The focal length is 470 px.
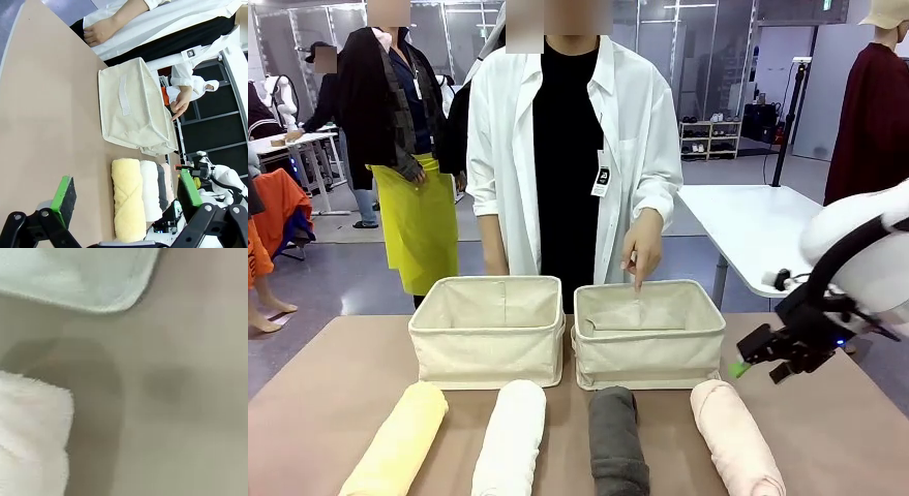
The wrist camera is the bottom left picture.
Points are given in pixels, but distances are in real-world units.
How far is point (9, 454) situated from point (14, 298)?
10.7 cm

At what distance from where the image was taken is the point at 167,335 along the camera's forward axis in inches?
9.70

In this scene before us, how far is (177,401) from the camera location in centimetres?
24.4

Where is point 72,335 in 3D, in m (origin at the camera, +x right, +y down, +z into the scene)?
(-0.028, -0.020, 0.259)

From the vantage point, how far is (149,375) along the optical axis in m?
0.248

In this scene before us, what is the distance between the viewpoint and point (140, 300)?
0.250m

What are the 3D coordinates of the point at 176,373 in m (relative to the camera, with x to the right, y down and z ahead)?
(0.028, 0.000, 0.245)

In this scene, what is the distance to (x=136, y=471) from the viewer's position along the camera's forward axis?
0.810 ft

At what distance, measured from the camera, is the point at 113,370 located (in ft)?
0.829

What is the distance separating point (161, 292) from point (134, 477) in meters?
0.100

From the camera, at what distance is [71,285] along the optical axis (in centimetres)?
21.9

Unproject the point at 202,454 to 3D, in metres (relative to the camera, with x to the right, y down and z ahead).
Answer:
(0.042, 0.042, 0.239)

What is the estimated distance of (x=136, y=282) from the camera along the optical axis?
0.792 ft

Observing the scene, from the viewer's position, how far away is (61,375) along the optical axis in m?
0.260

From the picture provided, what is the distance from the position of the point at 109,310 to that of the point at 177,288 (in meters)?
0.038

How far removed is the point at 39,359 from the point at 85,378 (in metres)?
0.030

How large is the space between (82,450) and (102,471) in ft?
0.051
